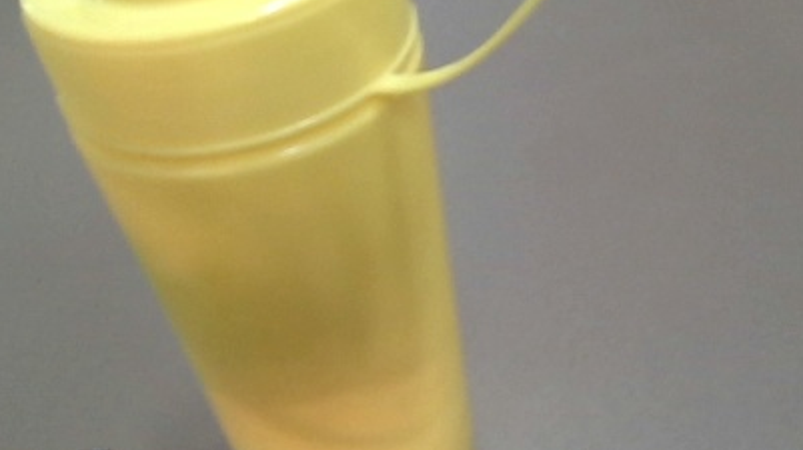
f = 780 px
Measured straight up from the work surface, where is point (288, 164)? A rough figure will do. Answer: 14 cm
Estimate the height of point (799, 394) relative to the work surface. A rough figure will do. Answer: 0 cm
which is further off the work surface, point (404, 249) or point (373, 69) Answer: Point (373, 69)
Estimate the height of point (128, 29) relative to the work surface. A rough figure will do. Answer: 16 cm
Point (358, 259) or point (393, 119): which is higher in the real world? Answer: Point (393, 119)
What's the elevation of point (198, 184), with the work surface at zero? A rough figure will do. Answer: 14 cm
